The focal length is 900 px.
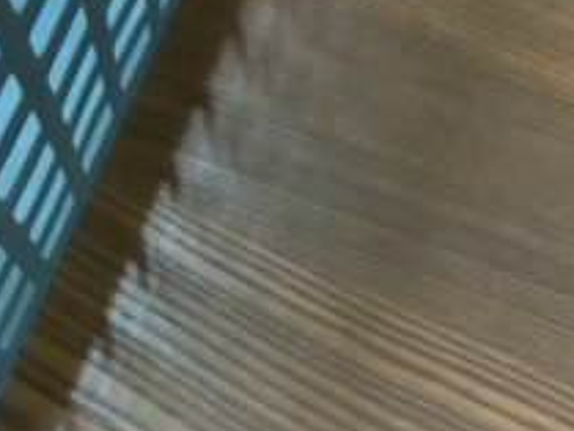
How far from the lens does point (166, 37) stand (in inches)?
16.52

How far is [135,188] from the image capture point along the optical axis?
0.394 m

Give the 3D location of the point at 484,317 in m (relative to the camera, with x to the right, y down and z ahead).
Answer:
(0.083, 0.042, 0.366)

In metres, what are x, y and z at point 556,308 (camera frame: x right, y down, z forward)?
(0.113, 0.039, 0.366)

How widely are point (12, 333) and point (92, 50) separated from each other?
0.342ft

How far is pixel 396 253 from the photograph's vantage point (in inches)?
14.86

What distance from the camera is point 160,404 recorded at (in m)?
0.360

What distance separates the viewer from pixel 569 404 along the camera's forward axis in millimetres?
351

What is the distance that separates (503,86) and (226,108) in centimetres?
12.4

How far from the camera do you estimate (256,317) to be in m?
0.371

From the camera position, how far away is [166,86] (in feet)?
1.347

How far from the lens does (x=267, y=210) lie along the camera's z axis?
387mm

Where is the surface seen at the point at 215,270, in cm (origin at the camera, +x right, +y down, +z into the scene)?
(-3.0, 2.4, 37.9)

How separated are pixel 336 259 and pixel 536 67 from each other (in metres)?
0.127

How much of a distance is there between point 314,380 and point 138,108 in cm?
14.5

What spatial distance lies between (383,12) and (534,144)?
92 mm

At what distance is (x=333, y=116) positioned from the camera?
1.316ft

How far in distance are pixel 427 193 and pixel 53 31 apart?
7.12 inches
